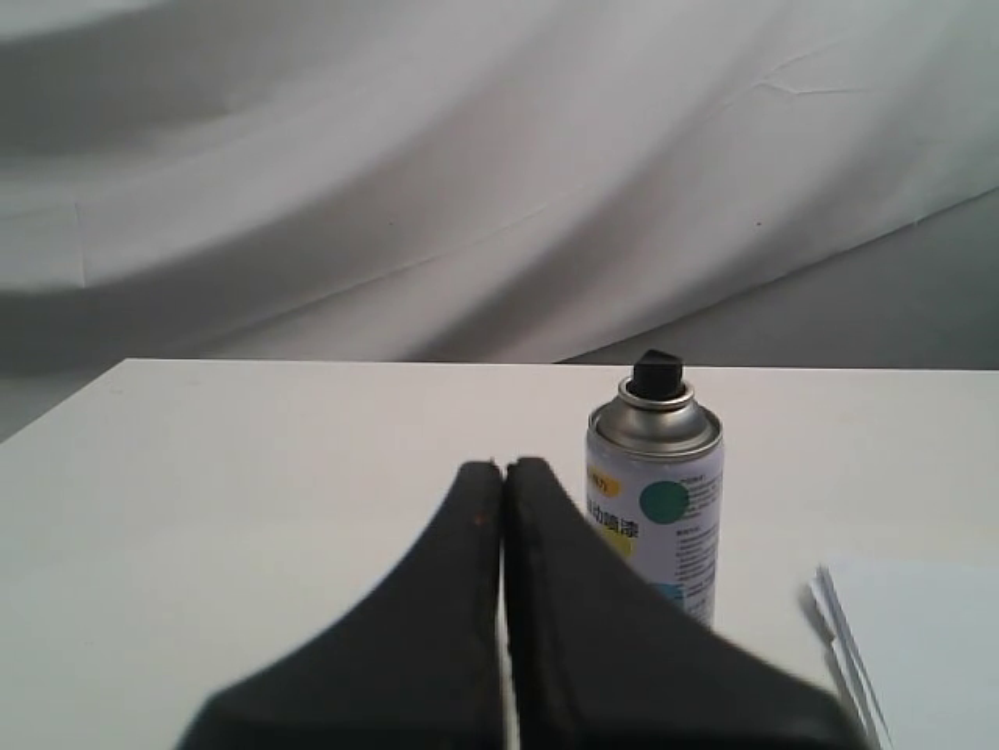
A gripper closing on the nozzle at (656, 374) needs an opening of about 2 cm.
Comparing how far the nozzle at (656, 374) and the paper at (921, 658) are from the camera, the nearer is the nozzle.
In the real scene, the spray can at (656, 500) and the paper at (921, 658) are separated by 19 cm, point to point.
